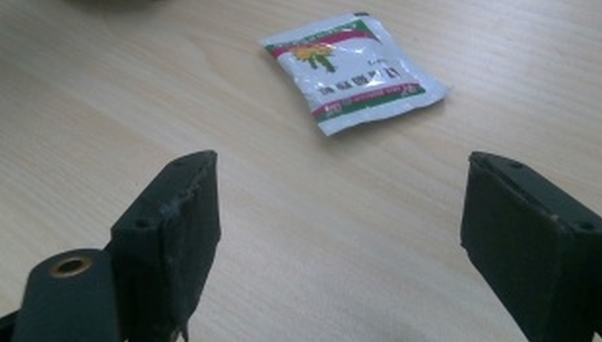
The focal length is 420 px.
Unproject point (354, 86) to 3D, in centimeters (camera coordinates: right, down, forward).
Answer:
(2.5, -4.0, 19.5)

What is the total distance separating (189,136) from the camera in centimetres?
19.5

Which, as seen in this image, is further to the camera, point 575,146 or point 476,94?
point 476,94

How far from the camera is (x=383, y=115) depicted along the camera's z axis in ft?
0.62

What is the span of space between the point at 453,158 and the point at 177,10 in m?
0.19

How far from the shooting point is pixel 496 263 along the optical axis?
0.288 feet

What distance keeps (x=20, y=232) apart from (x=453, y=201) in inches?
6.83

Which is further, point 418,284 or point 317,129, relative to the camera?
point 317,129

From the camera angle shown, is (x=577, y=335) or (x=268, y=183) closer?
(x=577, y=335)

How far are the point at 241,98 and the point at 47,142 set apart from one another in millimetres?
93

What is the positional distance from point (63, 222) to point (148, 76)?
88mm

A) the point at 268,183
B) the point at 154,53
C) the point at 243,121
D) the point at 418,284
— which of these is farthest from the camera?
the point at 154,53

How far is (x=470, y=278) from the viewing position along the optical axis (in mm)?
151

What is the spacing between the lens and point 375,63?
207 mm

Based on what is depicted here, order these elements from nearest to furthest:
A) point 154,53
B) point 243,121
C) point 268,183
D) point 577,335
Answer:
point 577,335 < point 268,183 < point 243,121 < point 154,53

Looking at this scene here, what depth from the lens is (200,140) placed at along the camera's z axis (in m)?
0.19

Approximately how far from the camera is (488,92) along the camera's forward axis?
20.4 centimetres

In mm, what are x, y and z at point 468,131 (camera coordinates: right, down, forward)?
(76, -18, 190)

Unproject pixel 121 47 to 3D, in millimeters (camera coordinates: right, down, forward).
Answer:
(-102, -71, 237)

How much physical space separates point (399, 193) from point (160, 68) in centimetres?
14.2

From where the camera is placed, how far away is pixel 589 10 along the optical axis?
24.0 cm

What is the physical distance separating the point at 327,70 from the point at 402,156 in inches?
2.19

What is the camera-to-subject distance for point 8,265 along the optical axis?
6.34 inches
